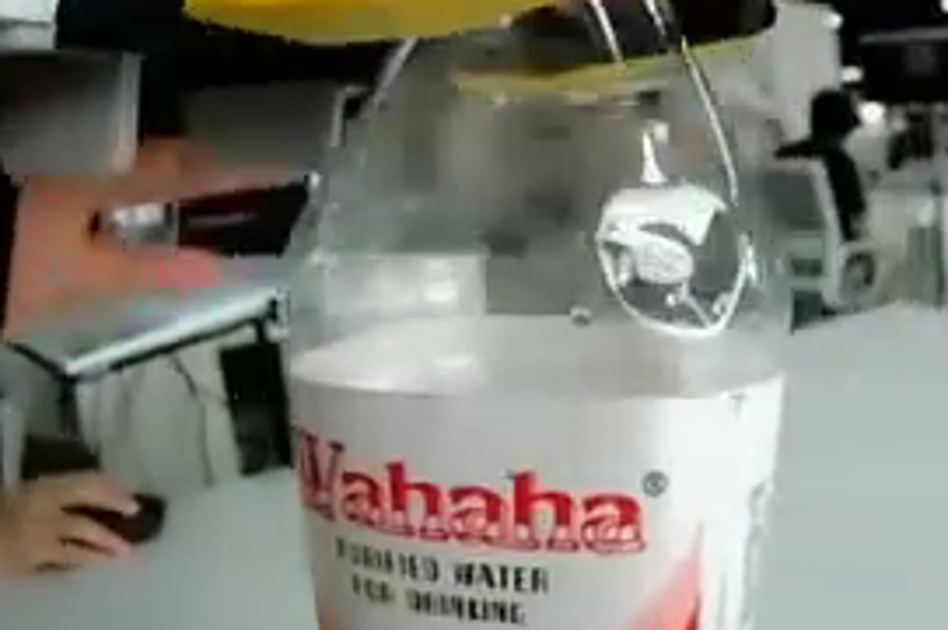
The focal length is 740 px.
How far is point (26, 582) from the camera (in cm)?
42.6
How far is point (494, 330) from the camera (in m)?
0.063
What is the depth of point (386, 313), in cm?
6.5
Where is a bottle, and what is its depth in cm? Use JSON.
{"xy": [533, 292], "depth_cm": 6.3}
